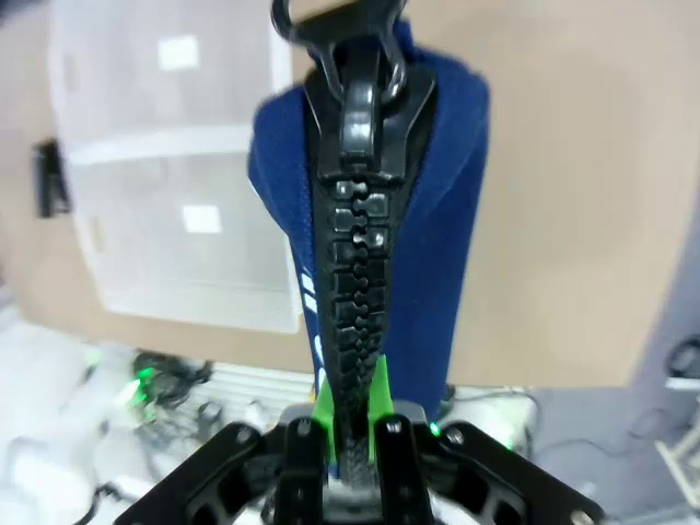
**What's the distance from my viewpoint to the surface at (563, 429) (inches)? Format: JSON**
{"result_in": 67.2}

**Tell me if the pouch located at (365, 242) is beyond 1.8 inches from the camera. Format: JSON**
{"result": true}

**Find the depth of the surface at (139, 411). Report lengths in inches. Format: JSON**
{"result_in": 32.1}

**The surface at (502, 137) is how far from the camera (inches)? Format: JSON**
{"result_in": 14.9}

